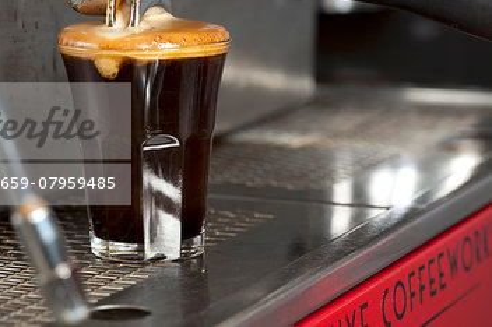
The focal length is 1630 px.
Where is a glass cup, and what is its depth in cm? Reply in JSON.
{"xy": [157, 129], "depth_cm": 62.9}
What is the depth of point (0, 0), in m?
0.717
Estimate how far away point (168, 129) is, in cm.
62.9
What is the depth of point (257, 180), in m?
0.809
